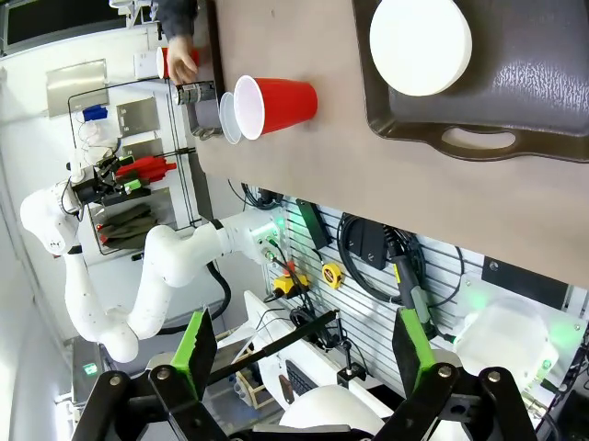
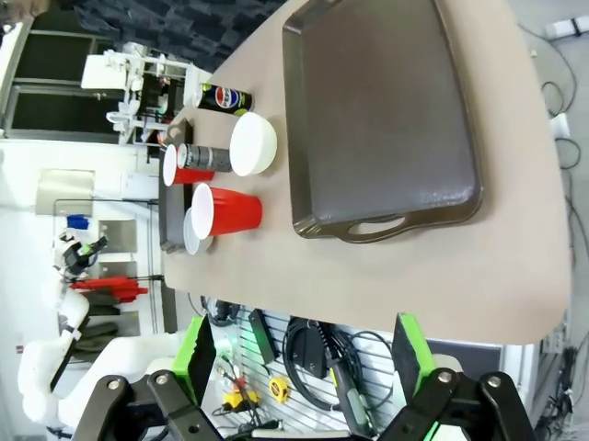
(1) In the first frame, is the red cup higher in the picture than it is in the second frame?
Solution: yes
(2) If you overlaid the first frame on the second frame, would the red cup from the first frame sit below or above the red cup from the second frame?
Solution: above
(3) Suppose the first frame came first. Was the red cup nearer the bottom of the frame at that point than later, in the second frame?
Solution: no
